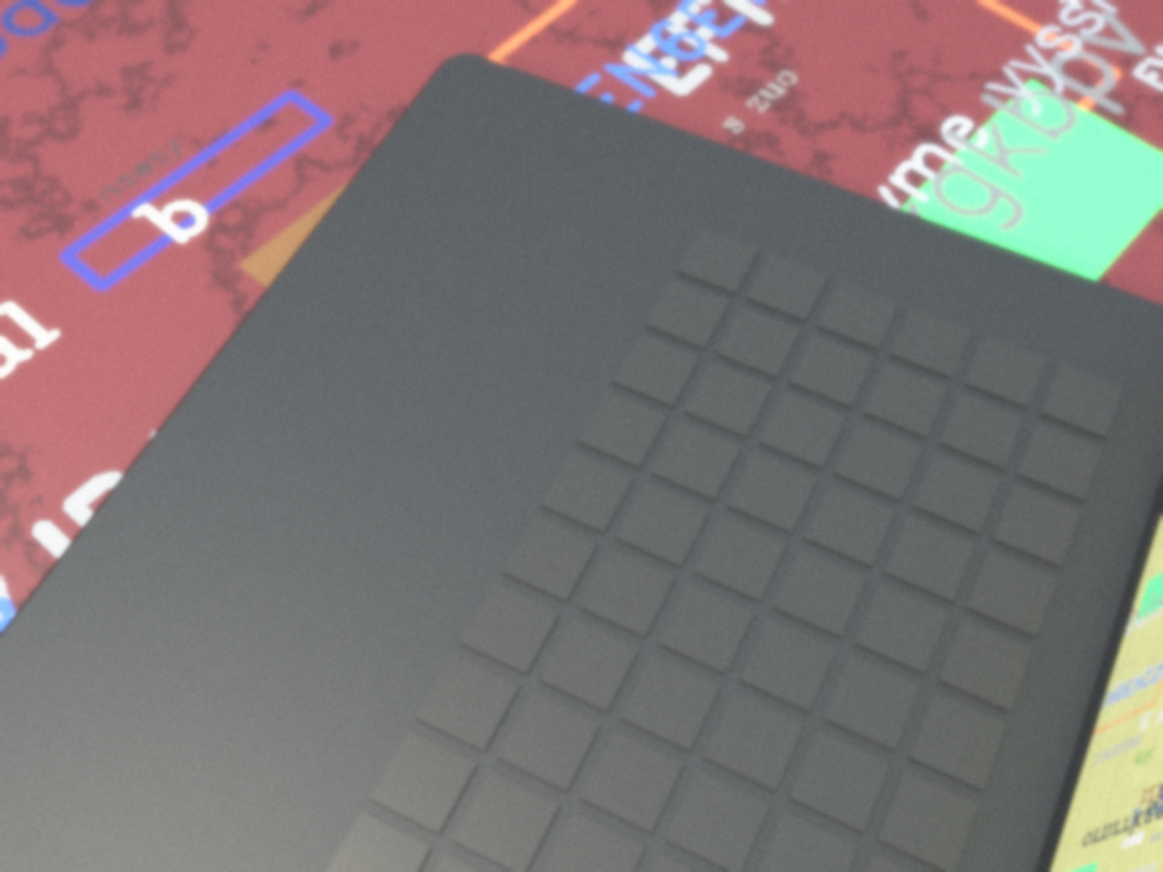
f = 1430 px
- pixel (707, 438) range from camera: 33.5 centimeters
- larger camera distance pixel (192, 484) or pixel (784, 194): pixel (784, 194)
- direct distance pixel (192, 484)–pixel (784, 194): 16.9 centimeters
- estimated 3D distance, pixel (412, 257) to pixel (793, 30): 14.5 centimeters
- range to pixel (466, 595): 31.4 centimeters
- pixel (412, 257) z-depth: 36.4 centimeters
